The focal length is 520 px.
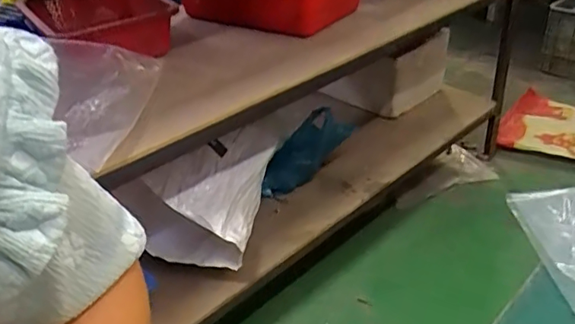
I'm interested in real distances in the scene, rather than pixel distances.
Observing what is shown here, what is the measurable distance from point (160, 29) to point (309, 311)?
29.11 inches

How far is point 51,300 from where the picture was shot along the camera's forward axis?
0.989 feet

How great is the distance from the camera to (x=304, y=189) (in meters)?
1.292

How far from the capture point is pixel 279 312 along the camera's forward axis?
4.085 feet

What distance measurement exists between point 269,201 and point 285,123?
19.4 cm

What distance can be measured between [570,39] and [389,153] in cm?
95.8

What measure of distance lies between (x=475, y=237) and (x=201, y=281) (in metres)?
0.751

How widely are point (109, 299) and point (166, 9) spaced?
36.19 inches

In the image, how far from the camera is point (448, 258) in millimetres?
1396

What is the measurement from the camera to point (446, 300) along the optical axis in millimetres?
1269

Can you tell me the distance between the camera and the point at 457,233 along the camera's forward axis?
144.8 cm

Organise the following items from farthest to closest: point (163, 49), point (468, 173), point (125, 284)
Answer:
point (468, 173), point (163, 49), point (125, 284)

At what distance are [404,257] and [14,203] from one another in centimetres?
129.0

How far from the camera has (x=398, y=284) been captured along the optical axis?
132.1 centimetres

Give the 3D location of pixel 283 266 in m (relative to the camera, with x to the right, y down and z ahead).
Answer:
(-0.009, 0.232, 1.157)

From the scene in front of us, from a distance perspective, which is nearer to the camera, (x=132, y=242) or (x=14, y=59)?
(x=14, y=59)

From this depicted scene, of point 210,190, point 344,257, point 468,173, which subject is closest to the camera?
point 210,190

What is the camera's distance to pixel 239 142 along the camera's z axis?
1.117m

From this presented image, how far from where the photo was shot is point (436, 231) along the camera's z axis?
1.481 meters

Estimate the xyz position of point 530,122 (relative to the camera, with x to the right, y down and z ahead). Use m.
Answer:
(0.859, -0.141, 1.843)

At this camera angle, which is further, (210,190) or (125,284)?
(210,190)

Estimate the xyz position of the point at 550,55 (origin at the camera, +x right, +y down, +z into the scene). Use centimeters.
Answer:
(96.1, -38.8, 190.6)

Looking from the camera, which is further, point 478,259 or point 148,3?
point 478,259
